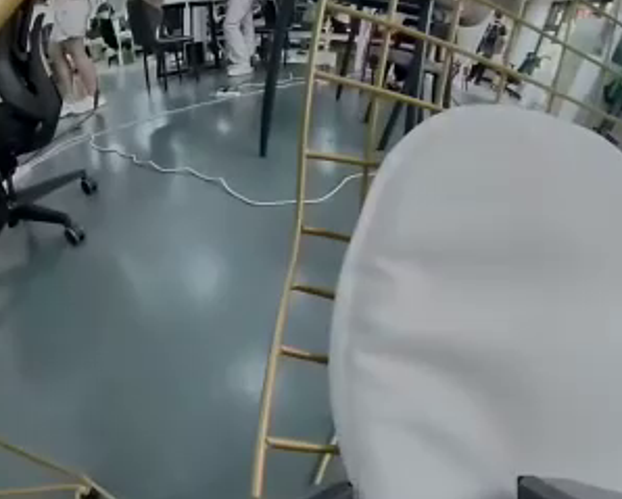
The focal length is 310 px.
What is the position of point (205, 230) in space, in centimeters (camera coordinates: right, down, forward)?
(-31.9, -6.2, 103.0)

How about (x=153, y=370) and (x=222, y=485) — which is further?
(x=153, y=370)

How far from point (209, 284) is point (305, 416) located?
1.405ft

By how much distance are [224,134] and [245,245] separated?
3.228 feet

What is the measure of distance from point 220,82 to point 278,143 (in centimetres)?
169.9

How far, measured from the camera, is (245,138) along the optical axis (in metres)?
1.662

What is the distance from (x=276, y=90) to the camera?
254.8 centimetres

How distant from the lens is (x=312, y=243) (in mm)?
974

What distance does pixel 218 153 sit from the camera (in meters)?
1.520

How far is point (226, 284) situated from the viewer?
0.832 meters

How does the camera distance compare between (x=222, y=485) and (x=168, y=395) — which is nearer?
(x=222, y=485)

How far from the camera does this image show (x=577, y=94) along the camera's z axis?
119.35 inches

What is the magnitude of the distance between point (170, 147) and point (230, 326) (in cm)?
123.1

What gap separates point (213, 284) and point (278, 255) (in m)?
0.188

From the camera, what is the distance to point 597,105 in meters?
2.704

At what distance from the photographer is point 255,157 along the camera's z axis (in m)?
1.468

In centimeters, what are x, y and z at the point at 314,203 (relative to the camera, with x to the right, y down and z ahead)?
(0.9, -15.6, 113.9)

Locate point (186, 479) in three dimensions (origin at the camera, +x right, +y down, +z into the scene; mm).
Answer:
(-238, 355, 460)

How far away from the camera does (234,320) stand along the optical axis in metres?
0.735

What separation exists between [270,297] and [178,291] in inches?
9.32
